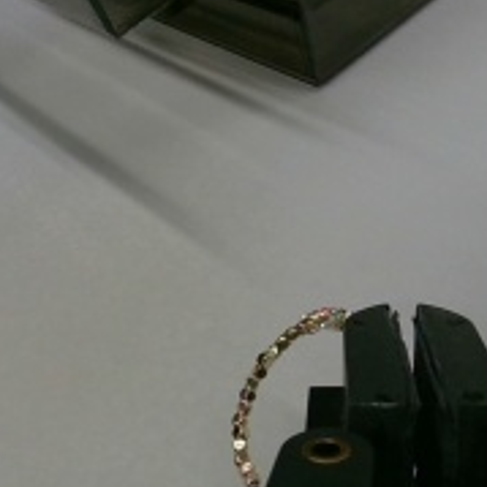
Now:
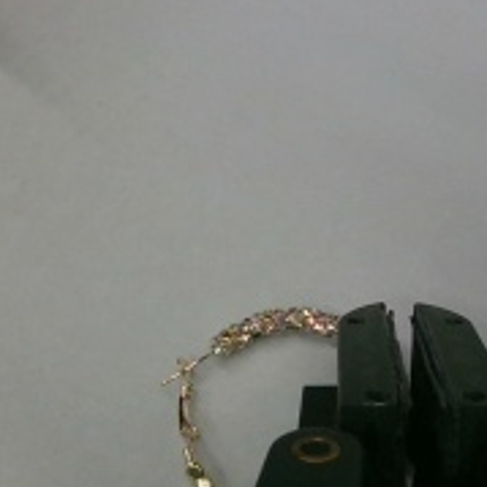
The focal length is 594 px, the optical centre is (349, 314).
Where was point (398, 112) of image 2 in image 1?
[477, 262]
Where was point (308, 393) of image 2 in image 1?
on the gripper
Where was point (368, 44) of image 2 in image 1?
[451, 212]
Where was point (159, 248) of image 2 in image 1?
[312, 366]
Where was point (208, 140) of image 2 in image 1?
[340, 287]
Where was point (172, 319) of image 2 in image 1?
hidden
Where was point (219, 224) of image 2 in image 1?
hidden
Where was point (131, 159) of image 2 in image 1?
[287, 302]
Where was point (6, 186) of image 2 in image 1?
[202, 324]
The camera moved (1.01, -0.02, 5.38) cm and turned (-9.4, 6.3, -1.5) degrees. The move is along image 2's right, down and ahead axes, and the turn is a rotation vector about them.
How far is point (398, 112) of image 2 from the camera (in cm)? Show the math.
Same point in image 1: (477, 262)
Lens distortion: small
Without the rotation = (477, 262) rotated by (9.4, -6.3, 1.5) degrees = (415, 166)
Parallax in y = 166 - 112 = 54 px
Pixels from centre = 166 - 314 = -148 px
Depth = (focal length · move down - pixels from centre · move ahead) / parallax = (594 · (-0.02) - (-148) · 5.38) / 54 = (-11.88 - (-796.24)) / 54 = 784.36 / 54 = 14.5 cm
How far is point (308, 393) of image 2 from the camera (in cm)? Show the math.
Same point in image 1: it moves with the camera, so can't triangulate
Estimated depth ≈ 8.9 cm
